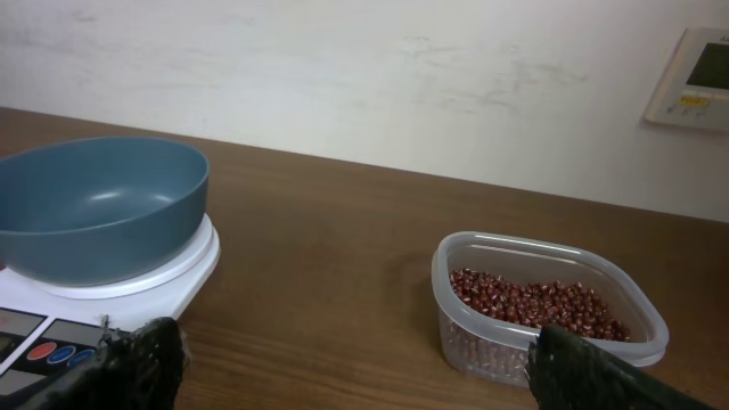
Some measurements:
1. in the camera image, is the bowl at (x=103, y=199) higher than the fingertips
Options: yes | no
yes
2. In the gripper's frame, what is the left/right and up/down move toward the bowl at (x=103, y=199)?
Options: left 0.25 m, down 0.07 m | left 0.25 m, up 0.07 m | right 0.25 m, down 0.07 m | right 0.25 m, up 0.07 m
left 0.25 m, down 0.07 m
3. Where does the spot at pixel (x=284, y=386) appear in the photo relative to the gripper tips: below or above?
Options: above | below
below
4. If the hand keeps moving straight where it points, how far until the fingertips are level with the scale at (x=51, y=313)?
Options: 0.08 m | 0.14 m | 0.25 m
0.14 m
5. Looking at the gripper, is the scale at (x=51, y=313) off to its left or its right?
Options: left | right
left
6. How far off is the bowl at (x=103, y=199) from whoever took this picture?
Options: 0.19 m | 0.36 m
0.36 m
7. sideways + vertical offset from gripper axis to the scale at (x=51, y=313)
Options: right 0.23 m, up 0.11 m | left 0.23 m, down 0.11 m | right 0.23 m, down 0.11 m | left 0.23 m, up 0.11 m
left 0.23 m, down 0.11 m
